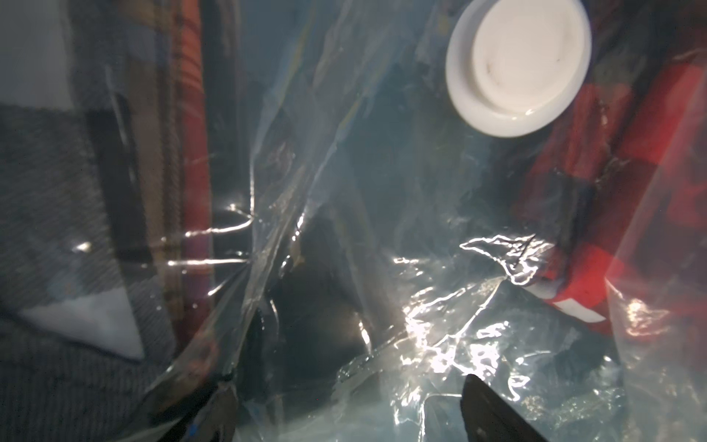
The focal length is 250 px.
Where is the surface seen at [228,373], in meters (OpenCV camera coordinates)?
(-0.044, 0.050, 0.089)

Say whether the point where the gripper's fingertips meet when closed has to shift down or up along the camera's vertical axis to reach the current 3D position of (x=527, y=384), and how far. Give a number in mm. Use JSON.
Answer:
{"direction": "down", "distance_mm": 23}

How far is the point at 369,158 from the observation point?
90 millimetres

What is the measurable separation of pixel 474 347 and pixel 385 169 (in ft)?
0.29

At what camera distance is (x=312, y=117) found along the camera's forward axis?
83 mm

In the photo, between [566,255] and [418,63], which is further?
[566,255]

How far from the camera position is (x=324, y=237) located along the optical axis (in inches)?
3.65

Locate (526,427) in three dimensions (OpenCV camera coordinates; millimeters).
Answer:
(47, 50, 65)

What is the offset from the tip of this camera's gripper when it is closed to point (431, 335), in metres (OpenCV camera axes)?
(0.036, -0.004, 0.015)

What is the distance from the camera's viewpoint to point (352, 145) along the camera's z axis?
87mm

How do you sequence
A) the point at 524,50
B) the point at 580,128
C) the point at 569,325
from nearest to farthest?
the point at 524,50
the point at 580,128
the point at 569,325

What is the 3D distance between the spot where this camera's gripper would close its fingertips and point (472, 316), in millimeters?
59

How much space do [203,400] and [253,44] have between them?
10.7 cm

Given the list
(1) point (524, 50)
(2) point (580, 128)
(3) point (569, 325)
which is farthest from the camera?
(3) point (569, 325)

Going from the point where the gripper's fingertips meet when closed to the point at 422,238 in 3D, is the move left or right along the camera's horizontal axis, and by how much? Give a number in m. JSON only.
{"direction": "right", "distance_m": 0.030}

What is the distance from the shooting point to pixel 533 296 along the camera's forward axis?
11.4 cm

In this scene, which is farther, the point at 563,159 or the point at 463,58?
the point at 563,159

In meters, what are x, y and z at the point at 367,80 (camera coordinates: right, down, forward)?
(0.006, -0.046, 0.085)

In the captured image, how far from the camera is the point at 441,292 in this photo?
109mm

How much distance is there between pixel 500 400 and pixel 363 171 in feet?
0.26

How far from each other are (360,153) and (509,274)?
0.08m

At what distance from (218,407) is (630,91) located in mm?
177

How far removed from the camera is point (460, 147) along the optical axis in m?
0.10

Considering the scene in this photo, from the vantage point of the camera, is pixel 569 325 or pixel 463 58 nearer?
pixel 463 58

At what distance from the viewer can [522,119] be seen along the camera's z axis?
82mm

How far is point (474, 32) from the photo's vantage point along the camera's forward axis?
7.4 centimetres

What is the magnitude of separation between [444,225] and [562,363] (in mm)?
95
